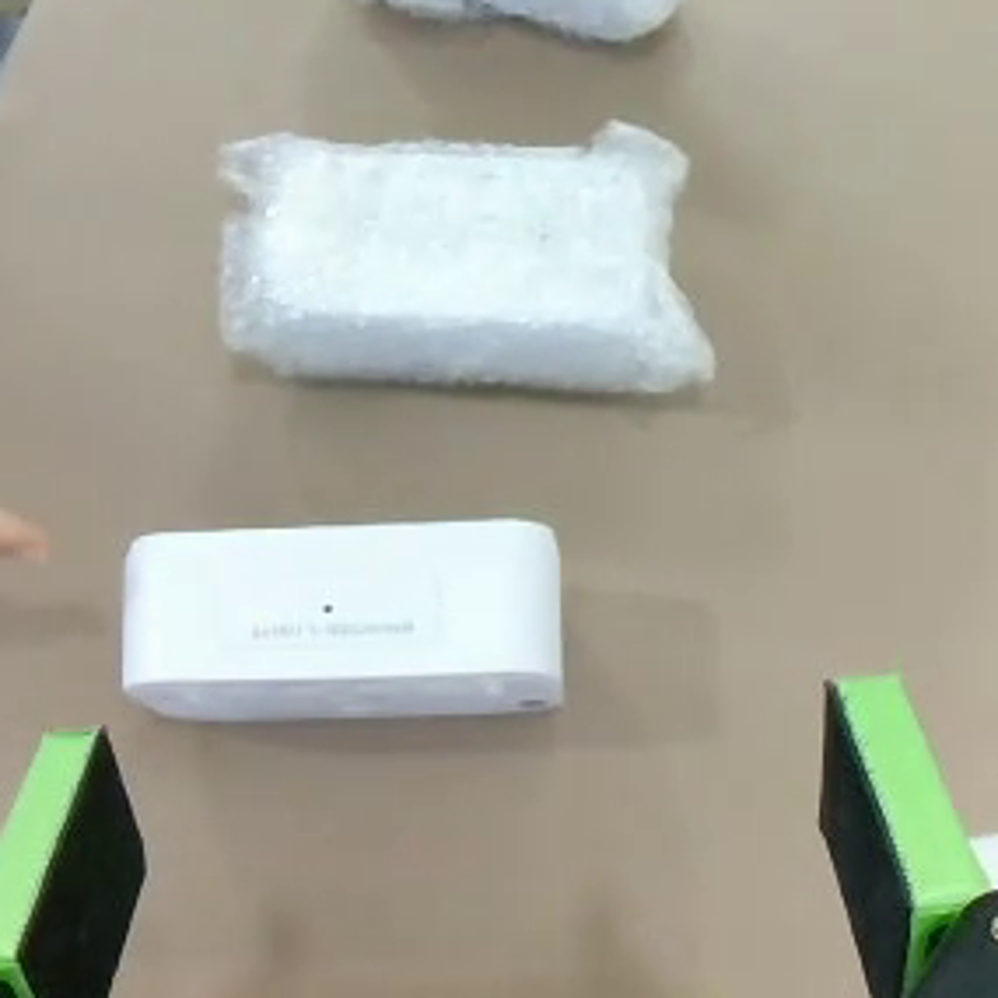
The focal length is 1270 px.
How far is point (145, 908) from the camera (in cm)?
39.8
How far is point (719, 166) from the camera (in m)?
0.52
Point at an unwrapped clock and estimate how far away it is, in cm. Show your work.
Location: (348, 625)
Edges: (119, 631), (563, 615)
Size in pixels = √((563 − 119)² + (631 − 615)²) = 444 px
Actual size ≈ 13.4 cm
Depth = focal length × actual size / size in pixels = 1270 × 13.4 / 444 = 38.3 cm
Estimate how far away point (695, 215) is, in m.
0.51
